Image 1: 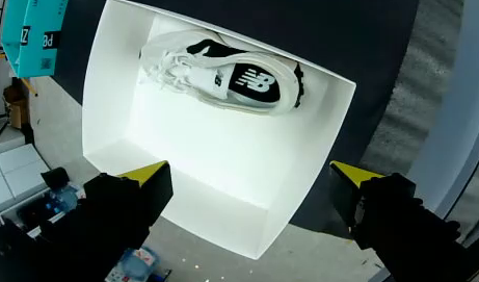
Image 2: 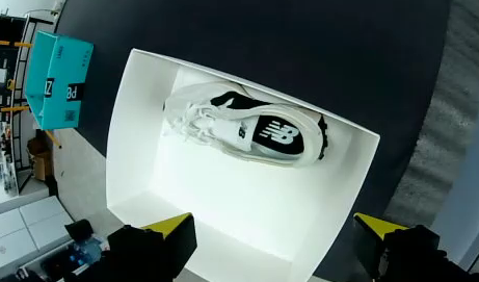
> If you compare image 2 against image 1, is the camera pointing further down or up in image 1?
Down.
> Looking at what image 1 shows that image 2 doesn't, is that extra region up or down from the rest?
Down.
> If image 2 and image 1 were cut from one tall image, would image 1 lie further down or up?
Down.
